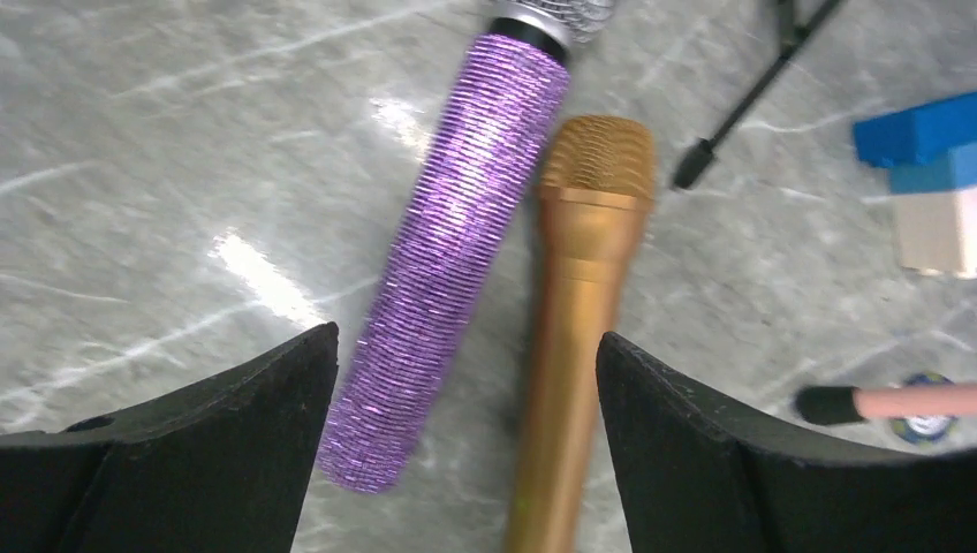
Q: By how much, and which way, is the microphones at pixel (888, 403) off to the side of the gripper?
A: right by 7.4 in
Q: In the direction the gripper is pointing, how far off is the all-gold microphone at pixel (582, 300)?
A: 1.4 in
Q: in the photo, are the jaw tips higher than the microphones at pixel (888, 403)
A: yes
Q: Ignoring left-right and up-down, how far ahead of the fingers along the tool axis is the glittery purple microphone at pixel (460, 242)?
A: 1.8 in
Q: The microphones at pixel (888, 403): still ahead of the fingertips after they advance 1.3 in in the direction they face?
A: no
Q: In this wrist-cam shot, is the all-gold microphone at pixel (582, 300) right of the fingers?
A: yes
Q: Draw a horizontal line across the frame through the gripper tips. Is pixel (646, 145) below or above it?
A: above
